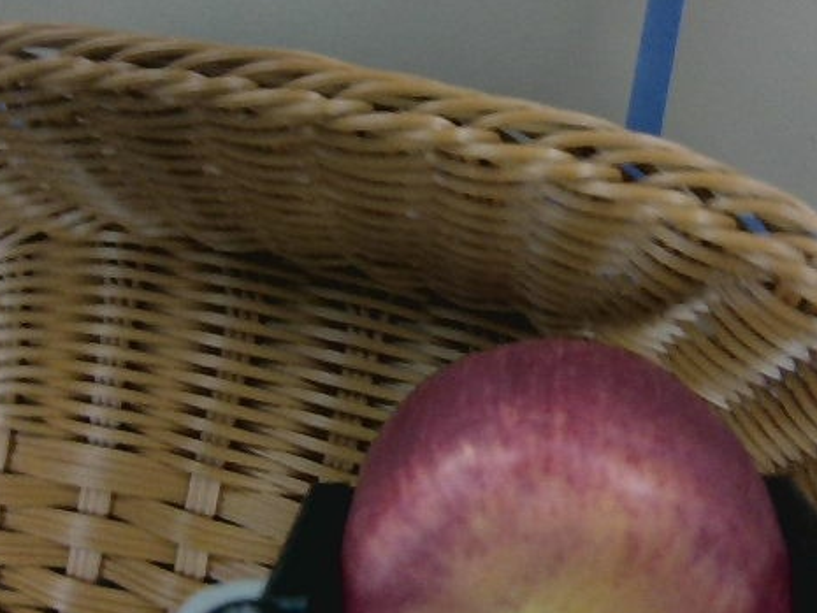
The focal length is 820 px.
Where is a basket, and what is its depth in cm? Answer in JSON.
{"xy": [204, 253], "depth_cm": 22.2}
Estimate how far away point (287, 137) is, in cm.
17.8
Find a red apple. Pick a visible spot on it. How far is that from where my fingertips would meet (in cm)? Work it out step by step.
Where the fingertips would meet: at (546, 513), depth ≈ 16.0 cm
Red apple: at (550, 492), depth ≈ 12.3 cm
Ahead = object depth − fingertip depth = 12.3 − 16.0 = -3.7 cm
Right of the fingertips ≈ -0.2 cm
Down from the fingertips ≈ -1.6 cm
Straight-line distance = √(ahead² + right² + down²) = √((-3.7)² + (-0.2)² + (-1.6)²) = 4.0 cm
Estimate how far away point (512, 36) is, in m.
0.231
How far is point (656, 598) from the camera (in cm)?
11.9
